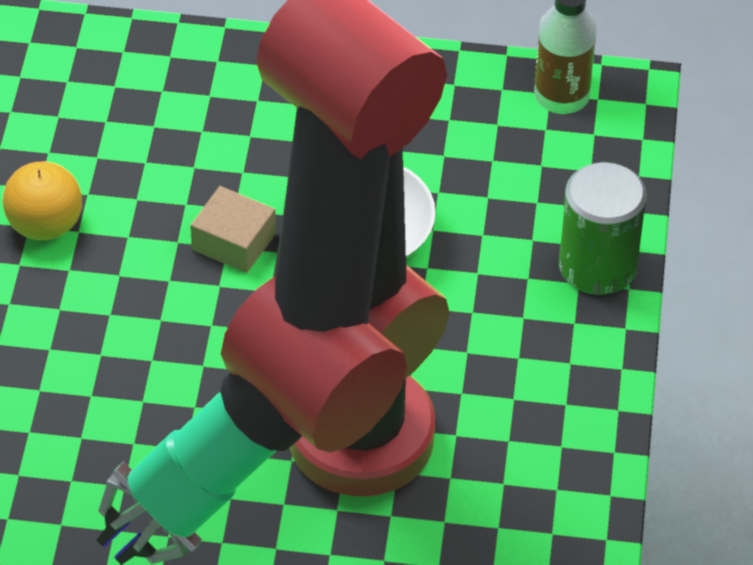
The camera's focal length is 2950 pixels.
Check the length of the can. In meters, please.
Answer: 0.13 m
Tell me the width of the can in the real world. In meters, please.
Answer: 0.07 m
Do you know how wide the box is? In meters, please.
Answer: 0.07 m
